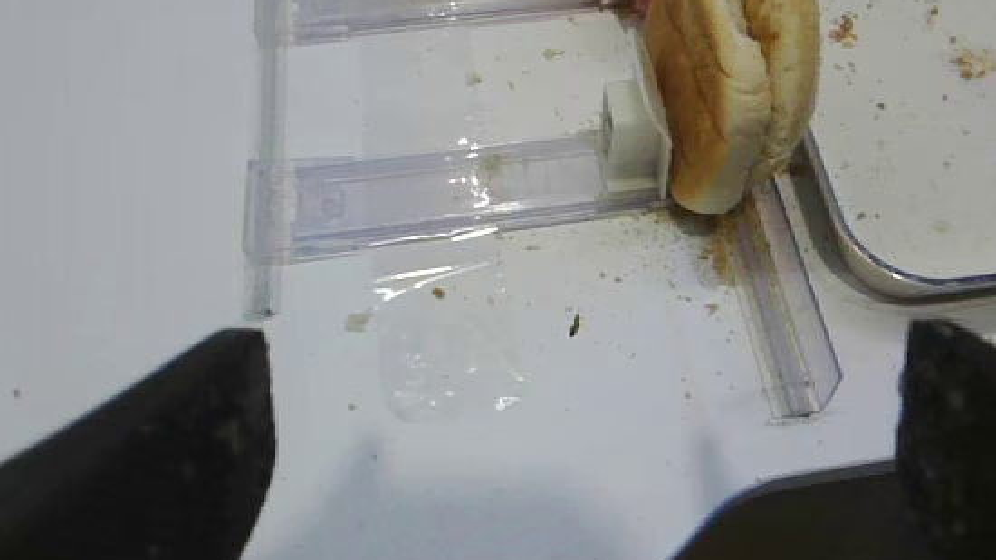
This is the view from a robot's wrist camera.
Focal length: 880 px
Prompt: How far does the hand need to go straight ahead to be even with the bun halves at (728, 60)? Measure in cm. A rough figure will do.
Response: 15 centimeters or so.

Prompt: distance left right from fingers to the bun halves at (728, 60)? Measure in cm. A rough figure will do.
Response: 4 centimeters right, more or less.

